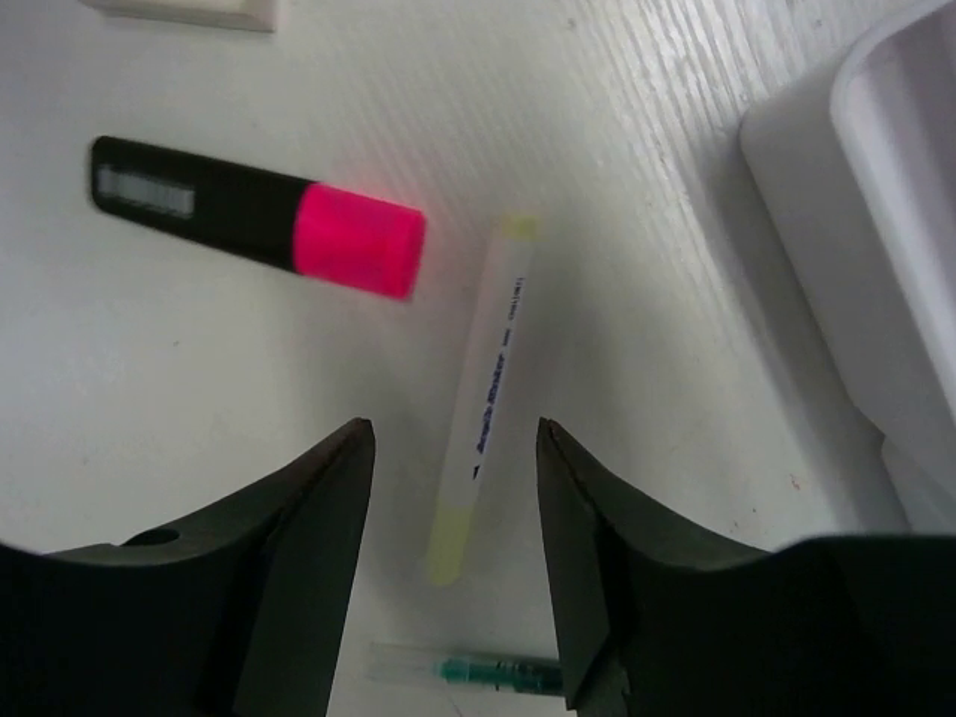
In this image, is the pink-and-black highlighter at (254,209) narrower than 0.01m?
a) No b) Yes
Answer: a
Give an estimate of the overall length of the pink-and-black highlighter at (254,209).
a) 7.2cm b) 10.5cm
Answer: b
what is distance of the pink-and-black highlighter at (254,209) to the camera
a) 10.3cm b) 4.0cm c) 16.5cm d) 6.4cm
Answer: c
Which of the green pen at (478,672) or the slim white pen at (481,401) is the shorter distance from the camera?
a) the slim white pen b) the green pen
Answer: a
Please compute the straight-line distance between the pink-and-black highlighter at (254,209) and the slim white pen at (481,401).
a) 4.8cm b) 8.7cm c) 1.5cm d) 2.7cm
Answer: b
